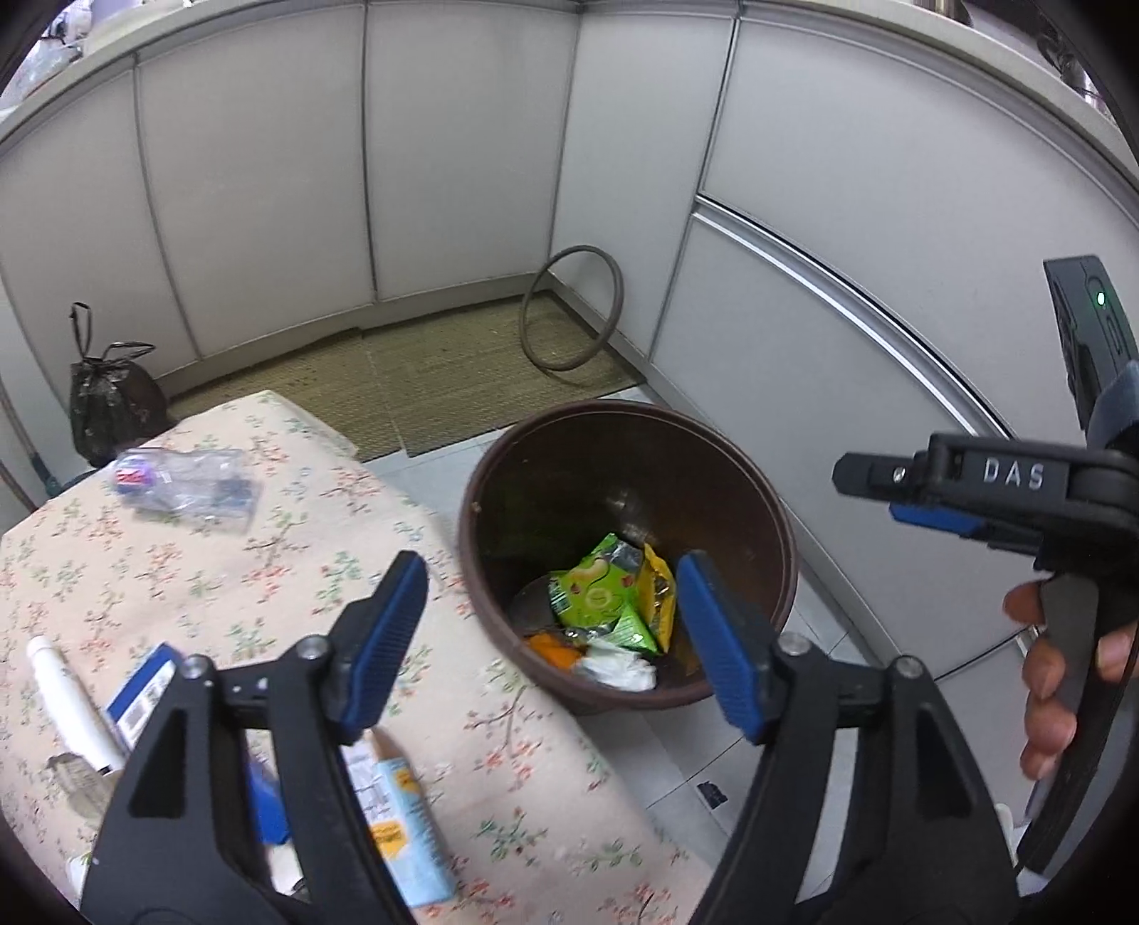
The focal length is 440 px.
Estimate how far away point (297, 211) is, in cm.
59.1
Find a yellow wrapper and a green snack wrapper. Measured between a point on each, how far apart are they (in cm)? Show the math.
Yellow wrapper: pixel (654, 579), depth ≈ 45.4 cm
Green snack wrapper: pixel (595, 595), depth ≈ 46.2 cm
Offset across the image ≈ 6.7 cm
Depth offset = 46.2 - 45.4 = 0.8 cm
Distance = √(offset across the image² + depth offset²) = √(6.7² + 0.8²) = 6.7 cm
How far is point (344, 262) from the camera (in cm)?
71.5
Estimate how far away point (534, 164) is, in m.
0.75
